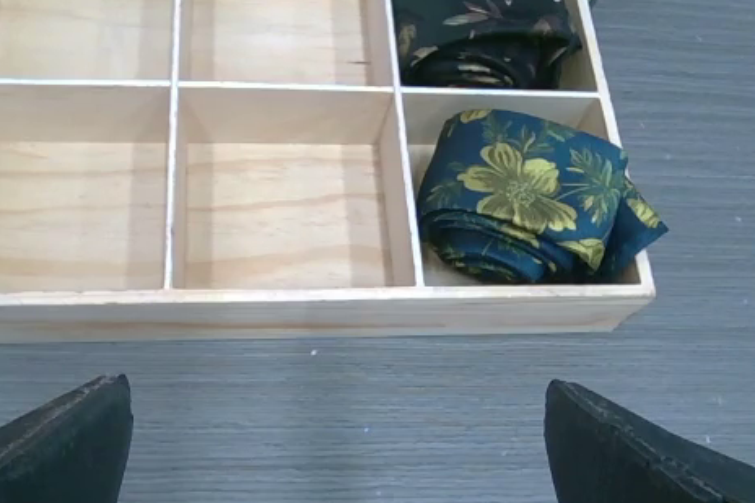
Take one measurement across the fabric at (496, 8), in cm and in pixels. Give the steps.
Actual size ≈ 8.8 cm
Edges: (394, 8), (567, 8)
Size in the image = 567 − 394 = 173 px
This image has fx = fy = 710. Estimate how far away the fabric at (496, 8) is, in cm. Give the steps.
Depth = focal length × actual size ÷ size in the image = 710 × 8.8 ÷ 173 = 36.1 cm
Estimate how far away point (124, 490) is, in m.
0.315
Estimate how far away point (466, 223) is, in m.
0.322
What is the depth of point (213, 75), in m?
0.397
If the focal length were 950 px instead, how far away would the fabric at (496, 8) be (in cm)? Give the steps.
Depth = focal length × actual size ÷ size in the image = 950 × 8.8 ÷ 173 = 48.3 cm
